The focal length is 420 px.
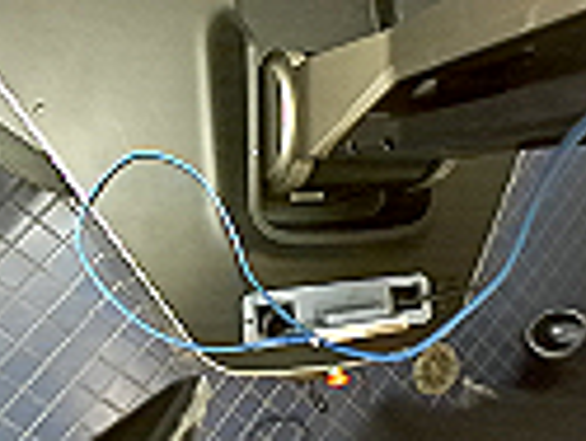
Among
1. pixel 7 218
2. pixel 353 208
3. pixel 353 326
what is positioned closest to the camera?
pixel 353 326

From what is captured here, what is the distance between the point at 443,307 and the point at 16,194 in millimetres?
613

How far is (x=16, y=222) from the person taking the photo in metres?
0.60

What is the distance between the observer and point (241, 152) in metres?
0.38

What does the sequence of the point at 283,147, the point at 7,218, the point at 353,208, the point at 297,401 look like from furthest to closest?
the point at 297,401 > the point at 7,218 > the point at 353,208 > the point at 283,147

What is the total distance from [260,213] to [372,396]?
649 millimetres

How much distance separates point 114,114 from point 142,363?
0.48 meters

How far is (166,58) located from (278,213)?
19.3 centimetres

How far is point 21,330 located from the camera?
60.9cm

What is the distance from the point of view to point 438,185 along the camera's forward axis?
1.571 ft

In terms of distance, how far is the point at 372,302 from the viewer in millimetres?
460

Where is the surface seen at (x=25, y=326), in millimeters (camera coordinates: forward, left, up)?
(611, 415, -164)

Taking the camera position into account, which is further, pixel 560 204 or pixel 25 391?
pixel 560 204

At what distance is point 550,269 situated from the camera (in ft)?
3.58

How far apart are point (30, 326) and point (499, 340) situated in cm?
99.8

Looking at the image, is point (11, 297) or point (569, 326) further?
point (569, 326)

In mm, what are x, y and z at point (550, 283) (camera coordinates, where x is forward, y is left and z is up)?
(1095, -632, -157)

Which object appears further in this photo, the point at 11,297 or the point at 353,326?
the point at 11,297

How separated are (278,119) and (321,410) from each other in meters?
0.67

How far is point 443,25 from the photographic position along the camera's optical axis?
233 millimetres

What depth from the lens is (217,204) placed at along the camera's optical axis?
389mm

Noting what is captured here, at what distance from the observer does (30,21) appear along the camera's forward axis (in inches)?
13.14

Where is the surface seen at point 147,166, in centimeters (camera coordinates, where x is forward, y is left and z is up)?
(36.9, 13.1, 4.9)
